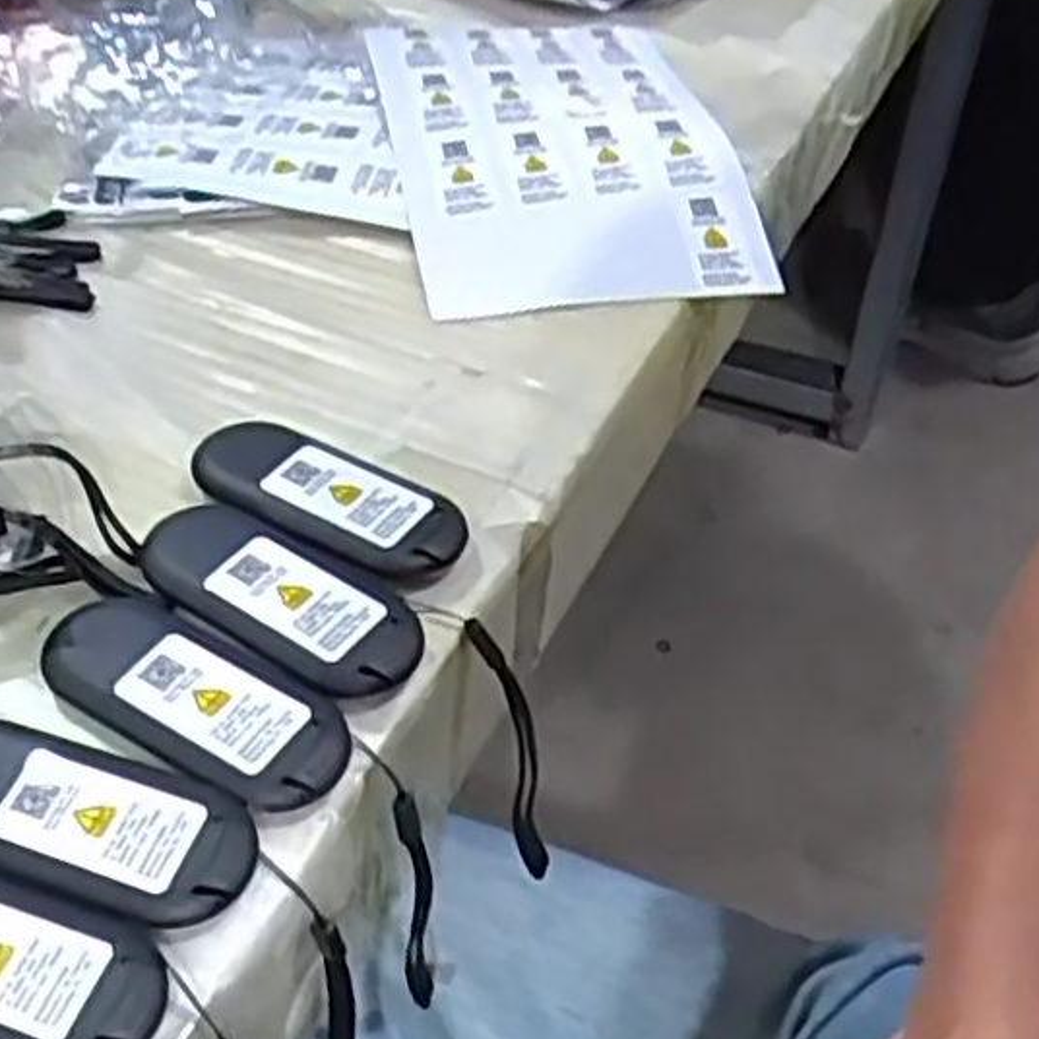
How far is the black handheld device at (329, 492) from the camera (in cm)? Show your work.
Endpoints: (201, 440), (459, 557)
True size ≈ 8.8 cm
Size in pixels = sqrt((459 - 201)^2 + (557 - 440)^2) = 283 px
Focal length ≈ 1250 px
Distance from the camera = focal length * true size / size in pixels = 1250 * 8.8 / 283 = 38.9 cm
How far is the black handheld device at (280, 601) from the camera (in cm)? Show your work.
Endpoints: (156, 524), (413, 673)
True size ≈ 8.6 cm
Size in pixels = sqrt((413 - 156)^2 + (673 - 524)^2) = 297 px
Distance from the camera = focal length * true size / size in pixels = 1250 * 8.6 / 297 = 36.2 cm
